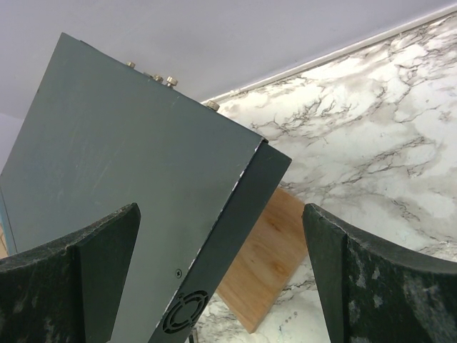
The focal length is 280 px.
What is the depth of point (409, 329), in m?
0.064
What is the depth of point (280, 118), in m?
0.548
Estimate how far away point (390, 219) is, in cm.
38.3
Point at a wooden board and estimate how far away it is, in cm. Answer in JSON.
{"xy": [272, 253], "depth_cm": 46.1}
